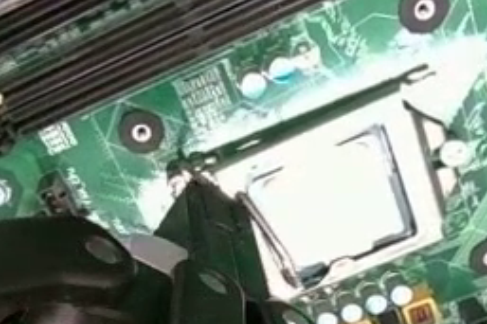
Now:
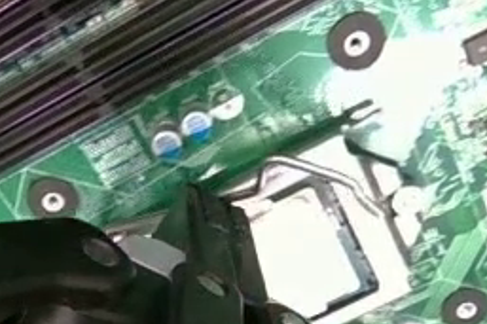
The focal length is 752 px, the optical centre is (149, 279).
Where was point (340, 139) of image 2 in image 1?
[398, 96]
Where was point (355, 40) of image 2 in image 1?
[422, 6]
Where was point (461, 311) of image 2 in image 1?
[486, 259]
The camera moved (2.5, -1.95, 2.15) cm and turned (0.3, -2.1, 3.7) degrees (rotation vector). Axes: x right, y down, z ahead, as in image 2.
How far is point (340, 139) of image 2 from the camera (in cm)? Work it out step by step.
Same point in image 1: (398, 96)
Lens distortion: small
Corrected for the turn = (398, 96) rotated by (-0.3, 2.1, -3.7) degrees = (416, 81)
Disparity in x = 416 − 340 = 76 px
Pixels from centre = 416 − 149 = 267 px
Depth = (focal length × move right − pixels from centre × move ahead) ÷ disparity = (752 × 2.5 − 267 × 2.15) ÷ 76 = (1880 − 574.05) ÷ 76 = 1305.95 ÷ 76 = 17.2 cm
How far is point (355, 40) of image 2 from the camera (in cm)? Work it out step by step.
Same point in image 1: (422, 6)
Lens distortion: small
Corrected for the turn = (422, 6) rotated by (-0.3, 2.1, -3.7) degrees = (435, -11)
Disparity in x = 435 − 355 = 80 px
Pixels from centre = 435 − 149 = 286 px
Depth = (focal length × move right − pixels from centre × move ahead) ÷ disparity = (752 × 2.5 − 286 × 2.15) ÷ 80 = (1880 − 614.9) ÷ 80 = 1265.1 ÷ 80 = 15.8 cm
